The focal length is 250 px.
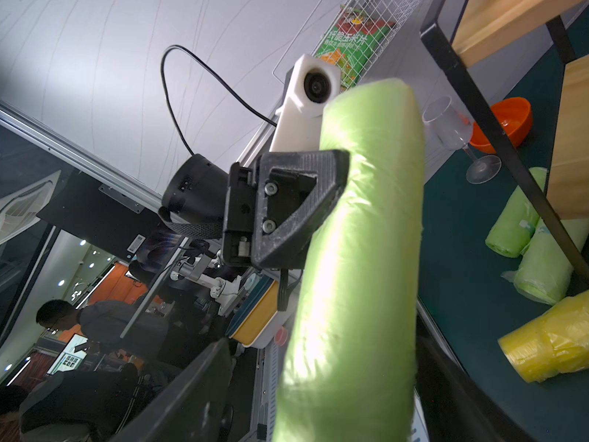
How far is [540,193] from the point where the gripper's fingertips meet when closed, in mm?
229

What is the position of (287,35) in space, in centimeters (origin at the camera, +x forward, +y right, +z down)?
(51.8, -1.2, -36.4)

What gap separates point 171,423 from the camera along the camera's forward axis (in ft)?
0.22

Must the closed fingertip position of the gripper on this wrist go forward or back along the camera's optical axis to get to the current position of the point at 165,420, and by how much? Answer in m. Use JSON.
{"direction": "back", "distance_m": 0.033}

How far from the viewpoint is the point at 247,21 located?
507mm

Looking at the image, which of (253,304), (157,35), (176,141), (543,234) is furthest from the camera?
(253,304)

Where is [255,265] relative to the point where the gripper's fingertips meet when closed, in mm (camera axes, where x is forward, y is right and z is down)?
(51, -31, -25)

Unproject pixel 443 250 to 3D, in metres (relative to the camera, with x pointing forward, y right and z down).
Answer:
(0.472, 0.301, 0.055)

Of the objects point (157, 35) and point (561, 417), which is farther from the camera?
point (157, 35)

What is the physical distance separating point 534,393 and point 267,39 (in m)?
0.69

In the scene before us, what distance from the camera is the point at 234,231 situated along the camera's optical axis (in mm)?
176

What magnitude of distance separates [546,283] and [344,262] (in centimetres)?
37.3

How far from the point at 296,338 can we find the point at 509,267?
17.13 inches

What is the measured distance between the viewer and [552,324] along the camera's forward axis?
259mm

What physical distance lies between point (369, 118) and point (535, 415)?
1.291 ft

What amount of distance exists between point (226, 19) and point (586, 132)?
58.8 centimetres

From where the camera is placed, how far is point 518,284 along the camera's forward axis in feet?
1.03

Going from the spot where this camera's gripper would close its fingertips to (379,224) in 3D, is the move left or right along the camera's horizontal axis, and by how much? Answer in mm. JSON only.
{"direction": "right", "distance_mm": 19}

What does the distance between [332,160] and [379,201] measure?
0.076 feet

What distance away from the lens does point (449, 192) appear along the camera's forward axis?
53.4 centimetres

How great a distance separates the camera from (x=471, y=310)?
37.7 cm

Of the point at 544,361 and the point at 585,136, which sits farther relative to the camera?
the point at 544,361

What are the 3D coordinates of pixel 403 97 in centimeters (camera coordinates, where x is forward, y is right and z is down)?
(9.2, 4.2, -4.5)

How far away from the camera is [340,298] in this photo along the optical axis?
7.8 centimetres

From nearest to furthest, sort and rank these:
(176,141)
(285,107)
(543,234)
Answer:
(285,107)
(543,234)
(176,141)

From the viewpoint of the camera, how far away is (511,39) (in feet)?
0.41

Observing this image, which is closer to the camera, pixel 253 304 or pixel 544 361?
pixel 544 361
